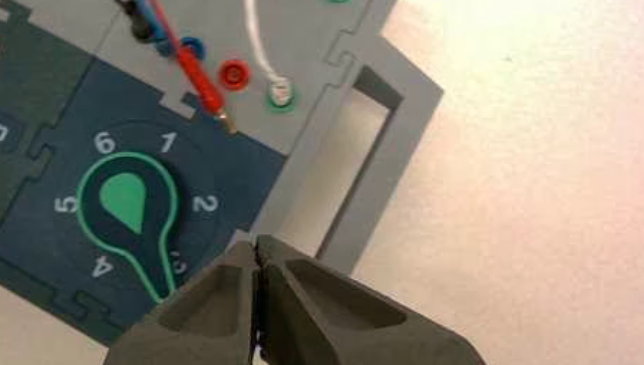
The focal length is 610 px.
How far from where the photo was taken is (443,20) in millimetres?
370

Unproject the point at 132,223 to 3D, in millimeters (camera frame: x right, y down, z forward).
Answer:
(-76, 17, 237)

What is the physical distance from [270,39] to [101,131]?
86mm

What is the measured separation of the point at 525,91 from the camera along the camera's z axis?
370 millimetres

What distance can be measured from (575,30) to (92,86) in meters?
0.276

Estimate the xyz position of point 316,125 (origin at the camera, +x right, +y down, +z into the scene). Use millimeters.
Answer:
(-3, -25, 268)

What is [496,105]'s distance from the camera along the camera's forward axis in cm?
36.8

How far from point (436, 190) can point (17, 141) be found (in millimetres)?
226

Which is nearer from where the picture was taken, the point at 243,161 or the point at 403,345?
the point at 403,345

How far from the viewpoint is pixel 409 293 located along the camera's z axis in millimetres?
354

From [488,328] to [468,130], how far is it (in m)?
0.110

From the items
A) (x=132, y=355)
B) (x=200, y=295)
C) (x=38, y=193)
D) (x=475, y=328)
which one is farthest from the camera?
(x=475, y=328)

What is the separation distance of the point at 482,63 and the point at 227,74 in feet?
0.559

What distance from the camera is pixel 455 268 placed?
358 mm

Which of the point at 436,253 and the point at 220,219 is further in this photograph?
the point at 436,253

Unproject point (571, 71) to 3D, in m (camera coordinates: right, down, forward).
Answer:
(0.140, -0.064, 0.373)

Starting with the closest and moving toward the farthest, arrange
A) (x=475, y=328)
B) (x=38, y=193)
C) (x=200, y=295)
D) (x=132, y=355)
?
(x=132, y=355) → (x=200, y=295) → (x=38, y=193) → (x=475, y=328)

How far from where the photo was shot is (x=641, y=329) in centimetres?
36.3

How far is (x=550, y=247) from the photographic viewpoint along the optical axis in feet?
1.191

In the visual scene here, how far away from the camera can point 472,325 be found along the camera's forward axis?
1.167ft

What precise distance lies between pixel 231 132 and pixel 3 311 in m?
0.190

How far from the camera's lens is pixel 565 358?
0.358 meters

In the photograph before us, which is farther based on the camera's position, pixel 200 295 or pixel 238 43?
pixel 238 43
